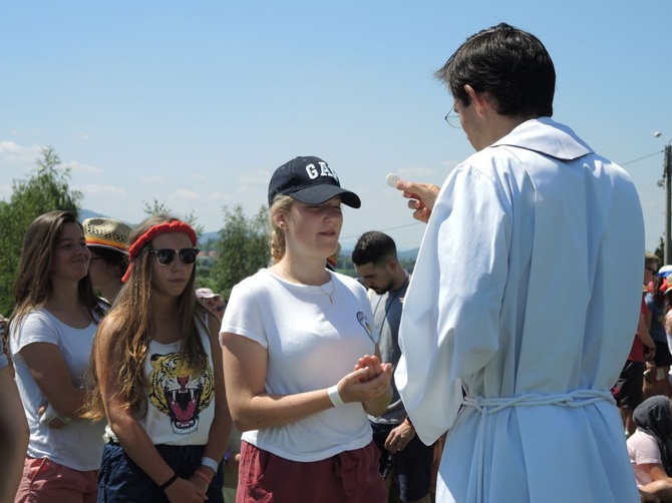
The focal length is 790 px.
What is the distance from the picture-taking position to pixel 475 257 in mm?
2031

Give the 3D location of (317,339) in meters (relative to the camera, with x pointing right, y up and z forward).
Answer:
(-0.07, -0.32, 2.89)

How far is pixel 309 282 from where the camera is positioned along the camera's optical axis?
3057mm

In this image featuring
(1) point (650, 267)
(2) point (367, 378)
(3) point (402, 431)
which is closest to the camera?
(2) point (367, 378)

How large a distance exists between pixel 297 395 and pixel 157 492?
0.89 m

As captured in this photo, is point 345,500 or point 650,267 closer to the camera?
point 345,500

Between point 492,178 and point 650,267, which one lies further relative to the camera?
point 650,267

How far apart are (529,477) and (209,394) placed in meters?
1.85

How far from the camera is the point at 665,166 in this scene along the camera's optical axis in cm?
2931

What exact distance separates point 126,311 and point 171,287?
226 millimetres

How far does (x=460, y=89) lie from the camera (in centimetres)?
232

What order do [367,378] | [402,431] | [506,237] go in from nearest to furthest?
[506,237] → [367,378] → [402,431]

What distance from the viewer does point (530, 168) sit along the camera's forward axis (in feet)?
6.86

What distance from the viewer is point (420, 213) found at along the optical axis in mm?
2611

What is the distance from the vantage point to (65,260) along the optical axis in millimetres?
4113

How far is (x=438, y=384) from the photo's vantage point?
2.15 metres

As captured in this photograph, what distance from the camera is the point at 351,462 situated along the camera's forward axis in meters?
2.89

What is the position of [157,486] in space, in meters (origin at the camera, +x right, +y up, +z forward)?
(-0.73, -0.96, 3.24)

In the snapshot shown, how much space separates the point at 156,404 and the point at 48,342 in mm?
842

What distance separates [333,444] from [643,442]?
412cm

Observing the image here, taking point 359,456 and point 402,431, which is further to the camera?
point 402,431

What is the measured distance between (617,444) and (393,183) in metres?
1.04

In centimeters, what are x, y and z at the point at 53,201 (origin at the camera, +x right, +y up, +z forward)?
(-1476, 260, 4128)
